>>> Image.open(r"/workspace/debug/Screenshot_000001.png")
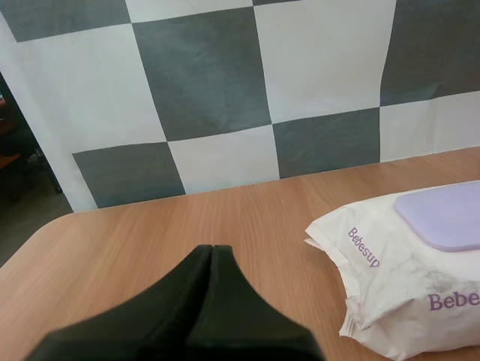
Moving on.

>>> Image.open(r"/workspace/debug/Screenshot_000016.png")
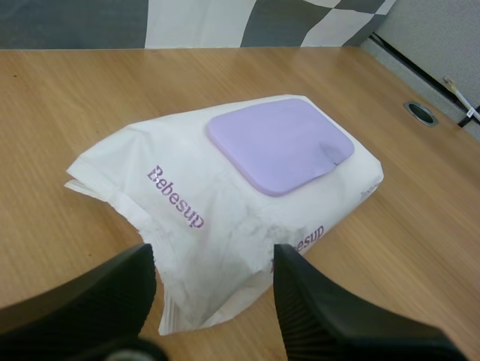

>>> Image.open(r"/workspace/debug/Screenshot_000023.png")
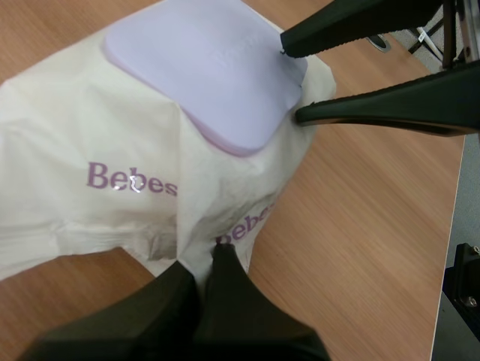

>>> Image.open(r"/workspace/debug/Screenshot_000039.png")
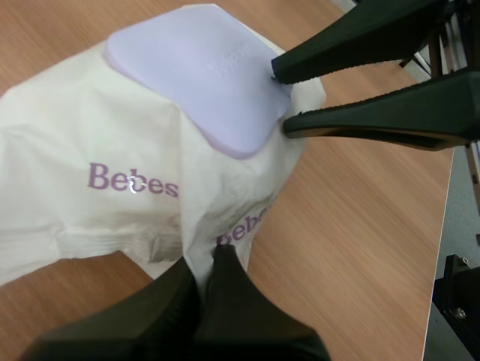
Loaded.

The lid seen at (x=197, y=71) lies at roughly 13 centimetres from the camera.
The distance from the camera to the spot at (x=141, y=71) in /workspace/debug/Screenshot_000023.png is 11 centimetres.
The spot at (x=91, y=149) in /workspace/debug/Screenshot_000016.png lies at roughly 16 centimetres from the camera.
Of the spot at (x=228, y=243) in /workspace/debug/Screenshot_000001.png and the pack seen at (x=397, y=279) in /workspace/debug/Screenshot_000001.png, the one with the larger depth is the spot at (x=228, y=243) in /workspace/debug/Screenshot_000001.png.
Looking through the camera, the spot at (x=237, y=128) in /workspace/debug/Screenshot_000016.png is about 18 centimetres away.
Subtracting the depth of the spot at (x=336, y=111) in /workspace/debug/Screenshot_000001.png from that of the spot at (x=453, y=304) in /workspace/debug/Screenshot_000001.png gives -24 centimetres.
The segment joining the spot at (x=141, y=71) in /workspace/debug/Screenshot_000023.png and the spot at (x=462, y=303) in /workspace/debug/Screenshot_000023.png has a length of 30 centimetres.
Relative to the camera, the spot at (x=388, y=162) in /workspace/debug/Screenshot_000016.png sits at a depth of 37 centimetres.
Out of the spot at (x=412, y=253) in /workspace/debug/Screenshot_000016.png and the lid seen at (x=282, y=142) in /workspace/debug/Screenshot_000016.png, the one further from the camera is the spot at (x=412, y=253) in /workspace/debug/Screenshot_000016.png.
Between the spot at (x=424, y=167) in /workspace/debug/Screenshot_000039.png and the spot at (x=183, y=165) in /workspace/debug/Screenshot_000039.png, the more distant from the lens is the spot at (x=424, y=167) in /workspace/debug/Screenshot_000039.png.
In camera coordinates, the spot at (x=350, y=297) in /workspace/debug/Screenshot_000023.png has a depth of 19 centimetres.
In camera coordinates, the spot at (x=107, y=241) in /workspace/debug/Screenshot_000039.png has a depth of 13 centimetres.
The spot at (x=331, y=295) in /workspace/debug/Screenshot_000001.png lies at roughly 25 centimetres from the camera.
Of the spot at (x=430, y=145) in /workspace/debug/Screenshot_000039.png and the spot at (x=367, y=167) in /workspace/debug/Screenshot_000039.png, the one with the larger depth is the spot at (x=367, y=167) in /workspace/debug/Screenshot_000039.png.
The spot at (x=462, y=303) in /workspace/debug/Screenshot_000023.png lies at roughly 25 centimetres from the camera.
